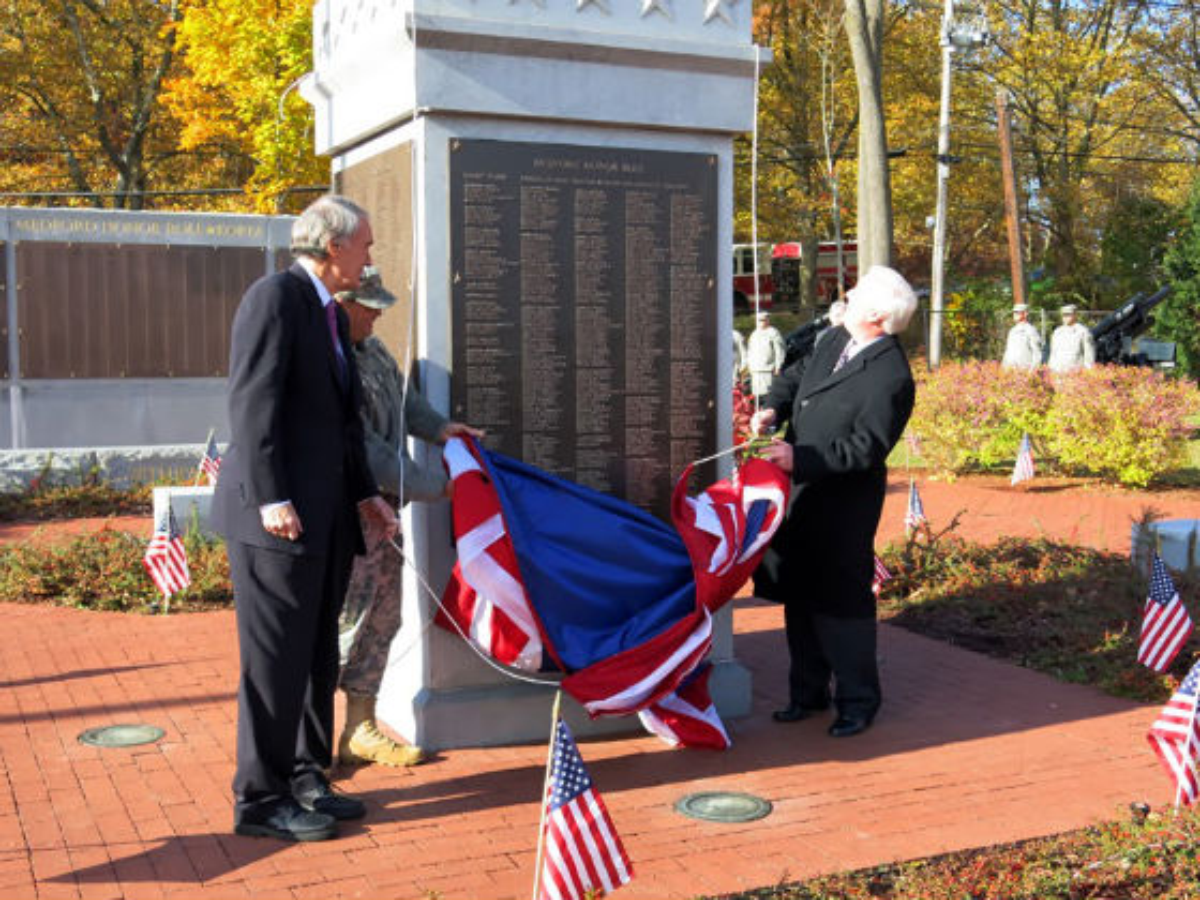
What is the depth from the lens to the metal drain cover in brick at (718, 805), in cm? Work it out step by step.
Edges: (674, 807), (773, 807)
Physical span across the line of sight ~ 35.6 cm
Span in the image = 773 - 674 = 99 px
Focal length ~ 1290 px
Depth = focal length * physical span / span in the image = 1290 * 35.6 / 99 = 463.9 cm
